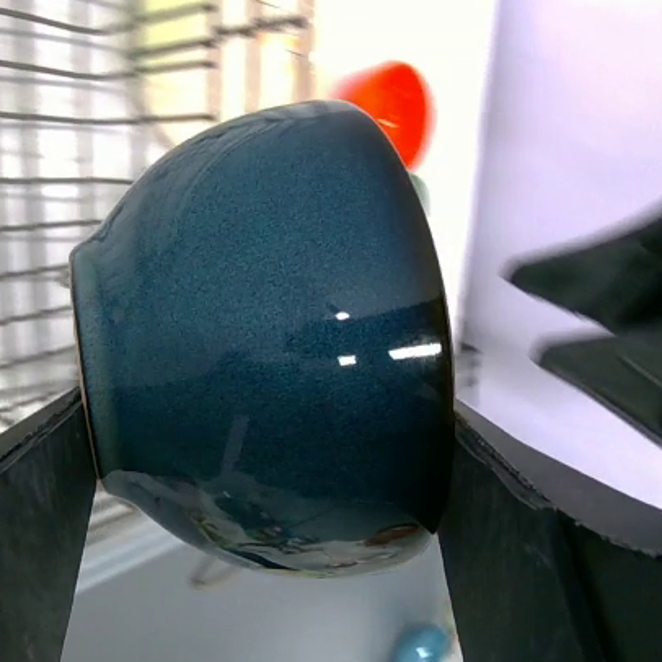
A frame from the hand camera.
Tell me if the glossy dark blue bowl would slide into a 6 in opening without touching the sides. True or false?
true
